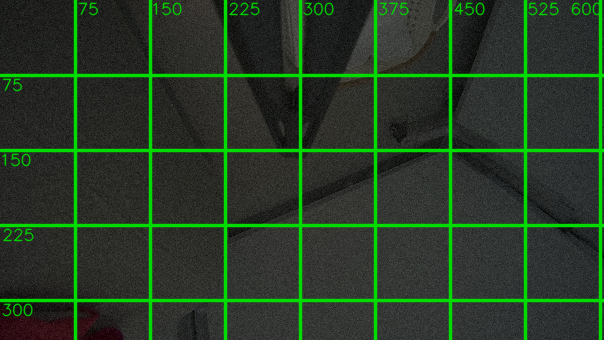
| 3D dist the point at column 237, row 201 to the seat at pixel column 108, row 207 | 20.6 inches |
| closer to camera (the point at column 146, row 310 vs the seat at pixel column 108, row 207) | the seat at pixel column 108, row 207 |
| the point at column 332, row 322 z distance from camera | 20.9 inches |
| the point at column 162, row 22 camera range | 14.8 inches |
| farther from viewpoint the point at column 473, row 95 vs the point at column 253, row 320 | the point at column 473, row 95 |
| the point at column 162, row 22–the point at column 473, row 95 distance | 31.3 inches |
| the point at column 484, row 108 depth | 25.5 inches |
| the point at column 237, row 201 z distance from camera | 27.8 inches |
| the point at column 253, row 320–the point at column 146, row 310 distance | 13.7 inches |
